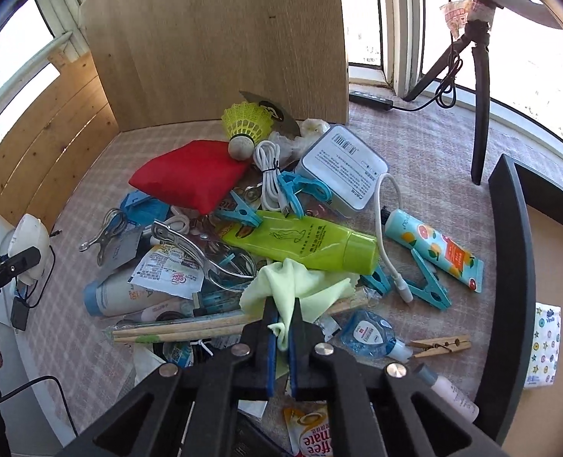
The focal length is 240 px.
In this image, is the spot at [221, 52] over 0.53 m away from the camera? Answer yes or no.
No.
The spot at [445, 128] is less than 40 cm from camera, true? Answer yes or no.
Yes.
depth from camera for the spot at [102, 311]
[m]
It's 0.192 m away.
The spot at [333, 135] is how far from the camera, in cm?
Depth: 19.9 cm.
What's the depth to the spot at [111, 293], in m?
Estimated at 0.190 m.
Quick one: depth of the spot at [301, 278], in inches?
The depth is 5.5 in.
